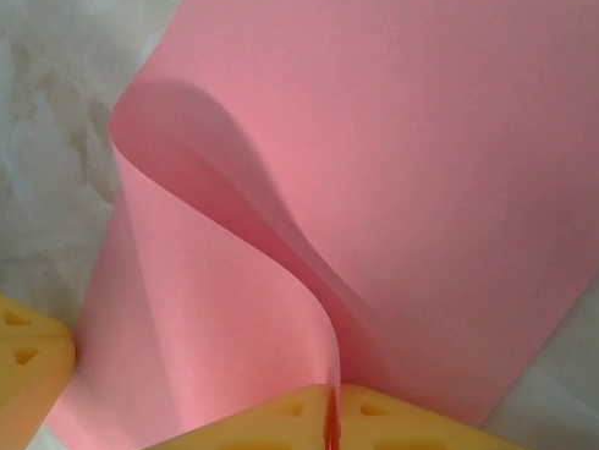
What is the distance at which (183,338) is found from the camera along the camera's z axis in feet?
0.36

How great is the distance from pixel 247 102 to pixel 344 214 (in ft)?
0.10

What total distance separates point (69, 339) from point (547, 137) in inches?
4.83

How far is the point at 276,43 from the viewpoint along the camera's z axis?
9.0 cm

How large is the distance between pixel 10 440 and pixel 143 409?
28 mm

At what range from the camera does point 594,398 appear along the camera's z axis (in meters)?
0.07

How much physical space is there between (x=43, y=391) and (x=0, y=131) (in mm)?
73

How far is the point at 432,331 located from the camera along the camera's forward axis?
0.265ft

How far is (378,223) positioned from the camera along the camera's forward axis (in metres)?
0.08

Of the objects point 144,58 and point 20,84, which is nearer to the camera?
point 144,58

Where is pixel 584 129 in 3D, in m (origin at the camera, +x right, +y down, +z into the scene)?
(0.041, -0.014, 0.066)

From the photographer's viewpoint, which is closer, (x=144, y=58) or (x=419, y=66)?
(x=419, y=66)

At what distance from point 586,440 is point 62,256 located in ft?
0.41

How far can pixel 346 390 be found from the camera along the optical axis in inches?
3.32

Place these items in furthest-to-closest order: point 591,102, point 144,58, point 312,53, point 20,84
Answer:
point 20,84 > point 144,58 > point 312,53 > point 591,102

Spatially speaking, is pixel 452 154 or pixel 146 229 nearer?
pixel 452 154

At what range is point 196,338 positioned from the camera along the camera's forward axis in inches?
4.26

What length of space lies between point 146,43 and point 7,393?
8.2 cm

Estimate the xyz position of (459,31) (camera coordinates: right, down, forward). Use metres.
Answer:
(0.025, -0.030, 0.073)

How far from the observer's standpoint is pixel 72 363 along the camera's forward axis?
0.13 m

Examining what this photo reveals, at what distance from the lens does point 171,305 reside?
11.0 centimetres

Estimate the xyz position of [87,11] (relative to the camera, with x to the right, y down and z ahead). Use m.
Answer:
(-0.050, -0.050, 0.116)

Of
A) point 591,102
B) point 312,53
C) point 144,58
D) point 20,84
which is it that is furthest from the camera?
point 20,84
